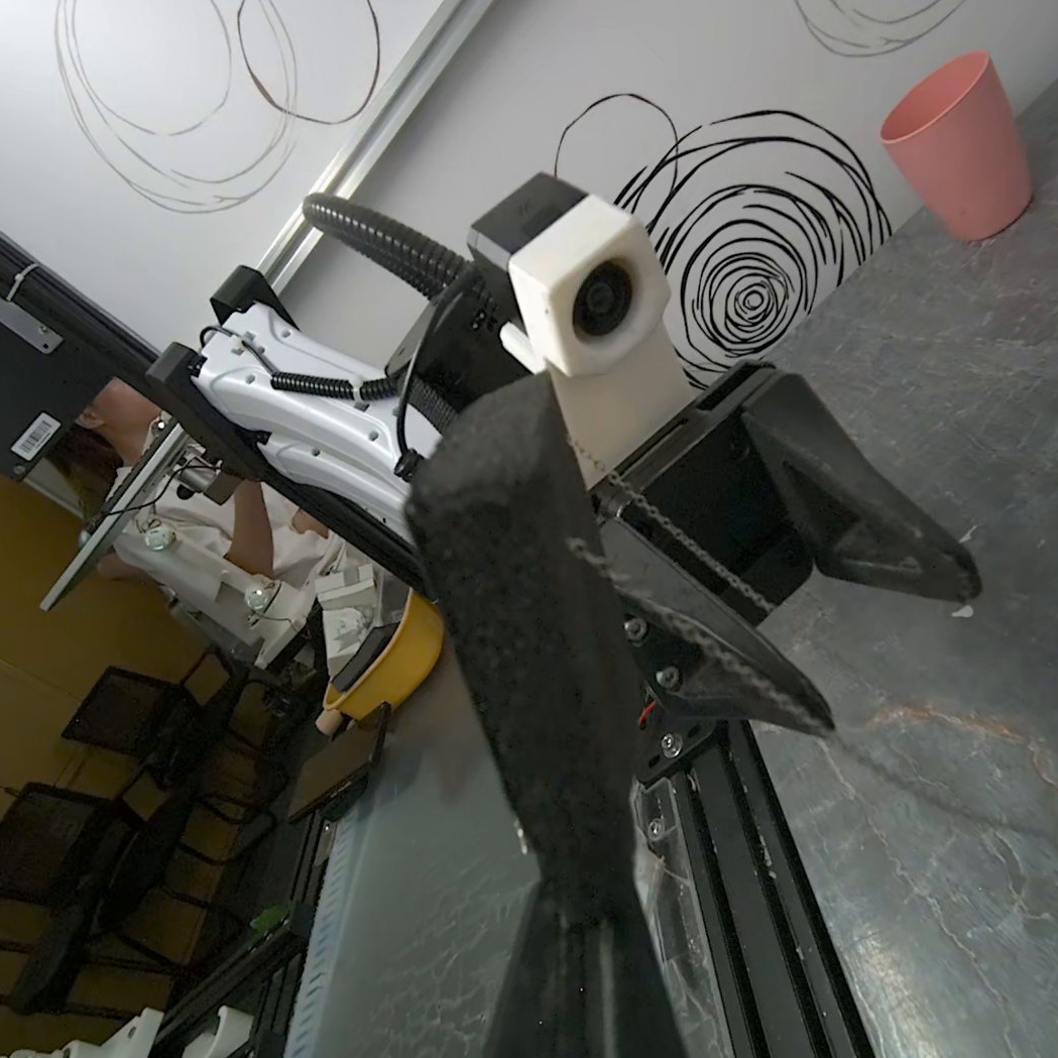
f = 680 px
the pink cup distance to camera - 465 millimeters
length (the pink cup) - 120 millimeters
